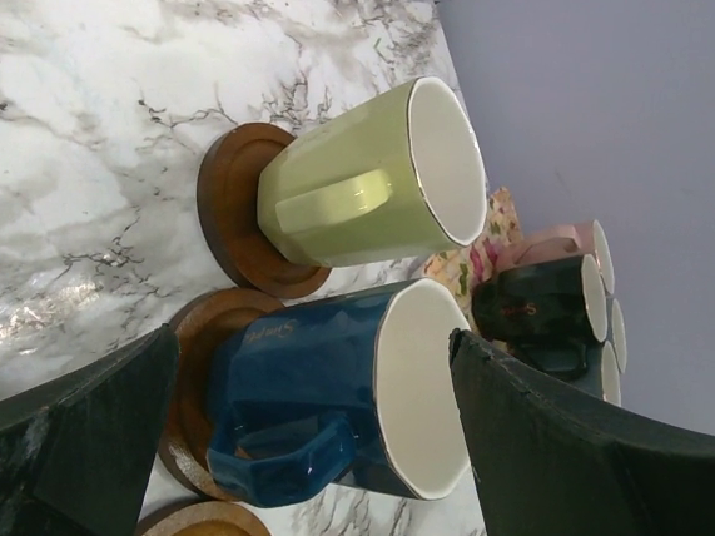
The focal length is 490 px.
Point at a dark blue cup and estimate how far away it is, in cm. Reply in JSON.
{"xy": [331, 391], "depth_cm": 17.4}
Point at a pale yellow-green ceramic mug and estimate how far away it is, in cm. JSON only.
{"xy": [383, 184], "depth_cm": 20.8}
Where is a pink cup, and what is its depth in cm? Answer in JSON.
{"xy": [559, 242], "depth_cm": 49.1}
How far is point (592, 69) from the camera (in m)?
0.57
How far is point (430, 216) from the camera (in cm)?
21.4
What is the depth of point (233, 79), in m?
0.30
